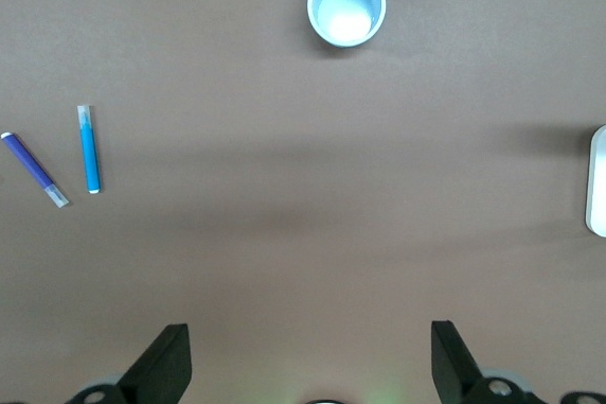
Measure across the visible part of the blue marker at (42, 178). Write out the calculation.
True size ≈ 13.2 cm
Edges: (4, 132), (64, 204)
Apparent size = √((64 - 4)² + (204 - 132)²) = 94 px
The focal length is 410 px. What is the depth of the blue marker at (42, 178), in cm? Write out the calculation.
Distance from the camera = focal length · true size / apparent size = 410 · 13.2 / 94 = 57.6 cm
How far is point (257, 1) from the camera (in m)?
0.560
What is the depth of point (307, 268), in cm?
64.9
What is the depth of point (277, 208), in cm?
62.8
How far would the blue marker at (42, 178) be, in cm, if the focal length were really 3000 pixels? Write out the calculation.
Distance from the camera = focal length · true size / apparent size = 3000 · 13.2 / 94 = 421.3 cm
